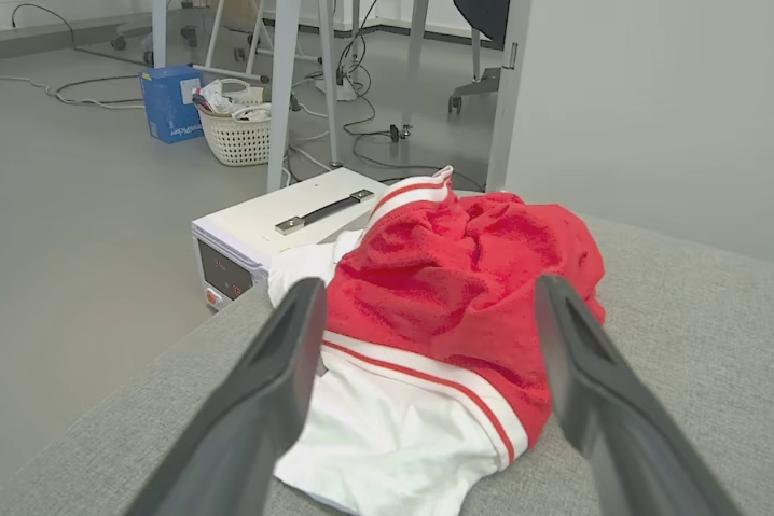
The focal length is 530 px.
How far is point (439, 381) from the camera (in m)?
0.263
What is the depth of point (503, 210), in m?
0.303
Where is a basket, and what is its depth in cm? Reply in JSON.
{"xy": [239, 139], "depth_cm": 136.6}
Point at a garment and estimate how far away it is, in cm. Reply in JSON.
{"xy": [431, 387], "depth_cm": 26.4}
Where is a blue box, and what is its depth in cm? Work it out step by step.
Location: (173, 83)
Opposite edges: (168, 66), (180, 140)
Span in pixels = sqrt((180 - 168)^2 + (140 - 66)^2) = 75 px
Physical span: about 20.6 cm
Distance from the camera = focal length * physical span / span in pixels = 530 * 20.6 / 75 = 145.6 cm
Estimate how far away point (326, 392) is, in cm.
27.3
